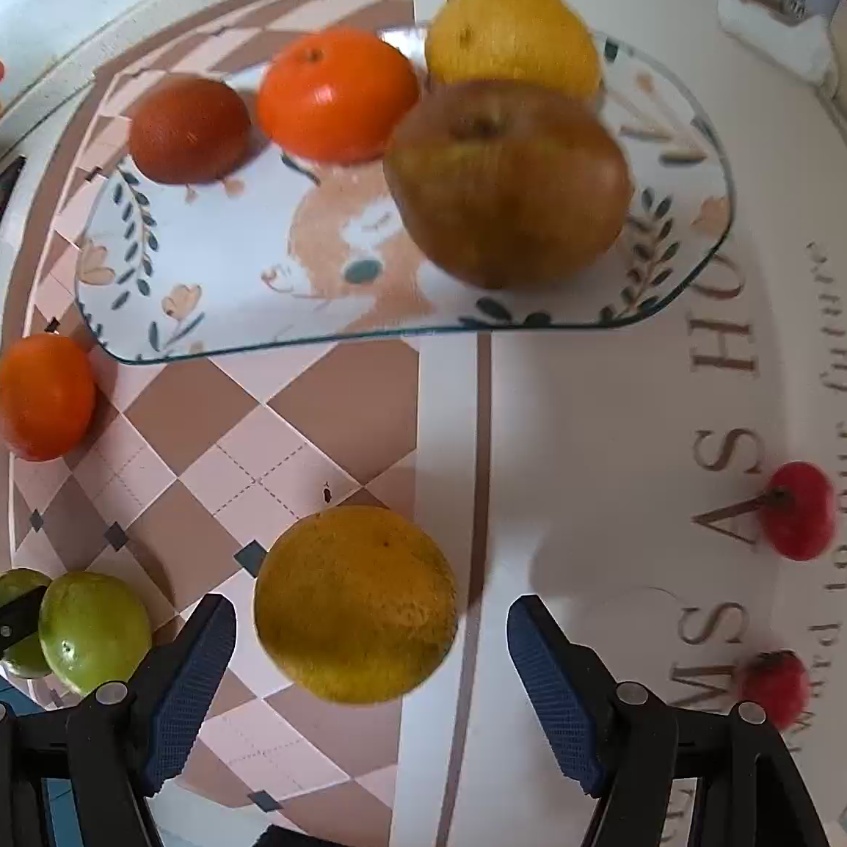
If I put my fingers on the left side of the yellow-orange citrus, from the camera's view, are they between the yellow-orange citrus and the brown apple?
No.
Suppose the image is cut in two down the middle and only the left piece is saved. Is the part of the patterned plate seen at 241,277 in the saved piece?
Yes.
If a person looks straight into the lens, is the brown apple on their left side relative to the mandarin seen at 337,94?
Yes.
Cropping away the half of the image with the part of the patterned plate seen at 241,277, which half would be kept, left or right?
Right.
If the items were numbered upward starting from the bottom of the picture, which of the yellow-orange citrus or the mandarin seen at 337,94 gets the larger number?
The mandarin.
